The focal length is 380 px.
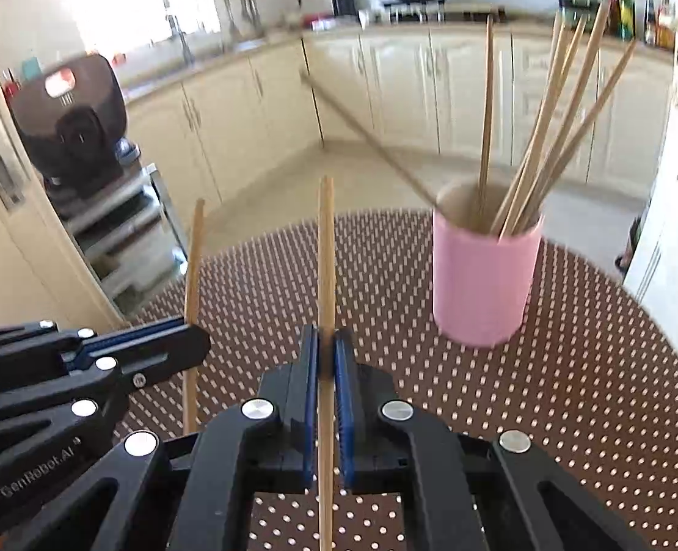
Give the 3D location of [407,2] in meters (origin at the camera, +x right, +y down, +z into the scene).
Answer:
(0.369, -1.386, 1.546)

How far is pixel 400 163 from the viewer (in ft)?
6.234

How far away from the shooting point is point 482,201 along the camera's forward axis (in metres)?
0.251

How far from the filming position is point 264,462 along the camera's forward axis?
6.4 cm

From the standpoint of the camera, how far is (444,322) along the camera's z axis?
28.1 centimetres

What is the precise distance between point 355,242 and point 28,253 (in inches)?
14.52

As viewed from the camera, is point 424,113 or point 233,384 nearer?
point 233,384

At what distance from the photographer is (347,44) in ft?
5.543

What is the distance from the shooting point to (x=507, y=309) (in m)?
0.253

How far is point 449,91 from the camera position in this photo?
1563mm

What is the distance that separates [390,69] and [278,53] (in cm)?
59.6

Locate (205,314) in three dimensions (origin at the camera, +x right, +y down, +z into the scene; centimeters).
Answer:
(-12.9, 4.0, 35.0)

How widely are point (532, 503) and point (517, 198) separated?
19.8 cm

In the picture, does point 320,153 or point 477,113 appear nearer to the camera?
point 477,113

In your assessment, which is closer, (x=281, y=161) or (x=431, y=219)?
(x=431, y=219)

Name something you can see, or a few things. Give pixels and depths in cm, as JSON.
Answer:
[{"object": "metal rack", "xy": [160, 200], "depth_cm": 86.7}, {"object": "pink cup", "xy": [485, 277], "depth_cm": 23.0}]

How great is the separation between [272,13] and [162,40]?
0.866 m

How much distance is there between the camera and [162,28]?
1.684 meters
